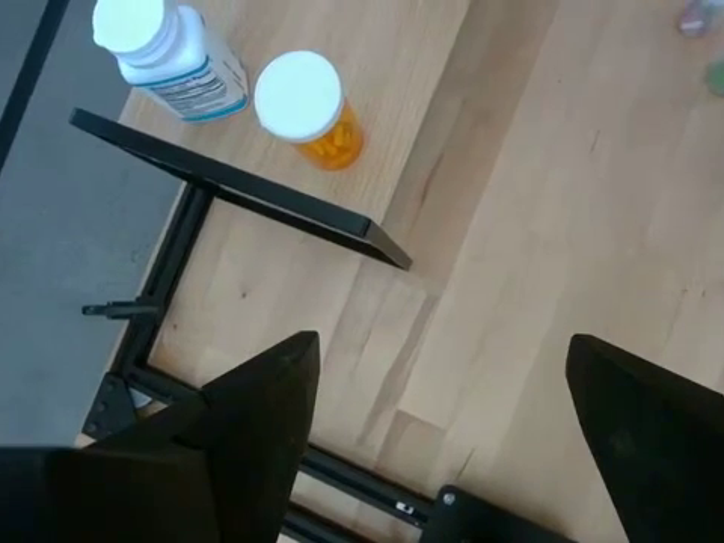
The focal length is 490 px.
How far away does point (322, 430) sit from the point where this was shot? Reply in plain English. 44.8 centimetres.
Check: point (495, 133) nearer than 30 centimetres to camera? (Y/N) N
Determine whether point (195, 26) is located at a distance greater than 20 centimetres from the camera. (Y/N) Y
